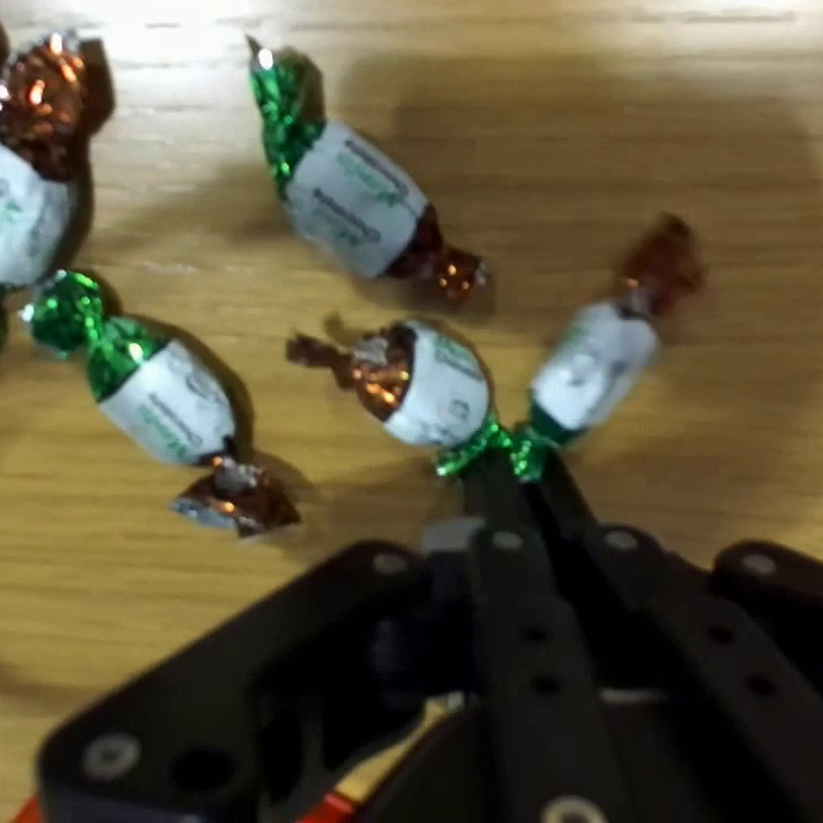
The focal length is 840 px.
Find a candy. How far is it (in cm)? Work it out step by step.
Pixel: (360, 213)
Opposite edges: (293, 224), (379, 150)
Size in pixels = √((379 - 293)² + (224 - 150)²) = 113 px
Actual size ≈ 1.9 cm
Distance from the camera = focal length × actual size / size in pixels = 840 × 1.9 / 113 = 14.1 cm
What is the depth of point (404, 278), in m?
0.148
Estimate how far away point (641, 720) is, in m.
0.093
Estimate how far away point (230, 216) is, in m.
0.154
